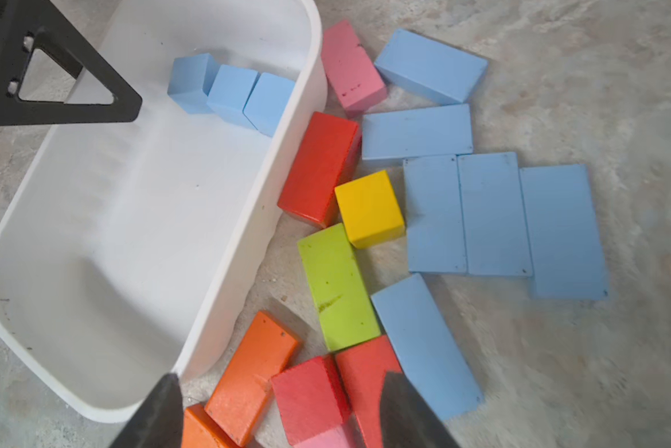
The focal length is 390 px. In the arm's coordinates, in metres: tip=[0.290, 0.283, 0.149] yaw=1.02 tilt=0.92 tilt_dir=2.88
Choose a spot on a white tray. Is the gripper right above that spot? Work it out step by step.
White tray: at (135, 257)
Where the gripper would land: (365, 369)
Offset right in the image ≈ -0.167 m
Offset up in the image ≈ 0.065 m
Image right, in the arm's axes = (cos(yaw), sin(yaw)) = (cos(1.02), sin(1.02)) = (0.523, 0.852)
Image up, in the arm's axes = (-sin(yaw), cos(yaw)) = (-0.852, 0.523)
Move = offset right · image right + offset up · image up = -0.167 · (0.523, 0.852) + 0.065 · (-0.852, 0.523) = (-0.143, -0.108) m
Target = tip + move = (0.290, 0.283) + (-0.143, -0.108) = (0.147, 0.175) m
Distance to move = √((-0.143)² + (-0.108)²) = 0.179 m
Lined up (within 0.02 m)? 0.179 ≥ 0.02, so no
